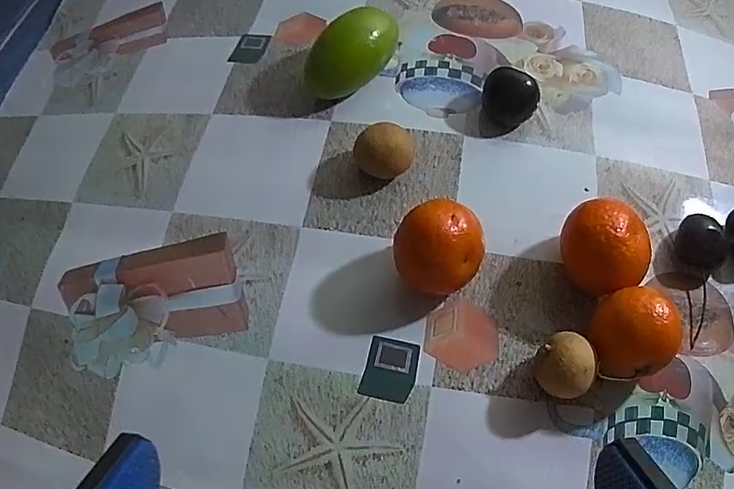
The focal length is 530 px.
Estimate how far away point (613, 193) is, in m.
0.233
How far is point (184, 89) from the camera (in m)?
0.277
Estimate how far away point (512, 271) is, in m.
0.222
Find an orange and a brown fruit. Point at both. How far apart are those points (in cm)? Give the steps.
Orange: at (437, 244), depth ≈ 19.2 cm
Brown fruit: at (384, 147), depth ≈ 22.5 cm
Gap across the image ≈ 4.9 cm
Depth gap = 22.5 - 19.2 = 3.3 cm
Straight-line distance = sqrt(gap across the image^2 + depth gap^2) = sqrt(4.9^2 + 3.3^2) = 5.9 cm
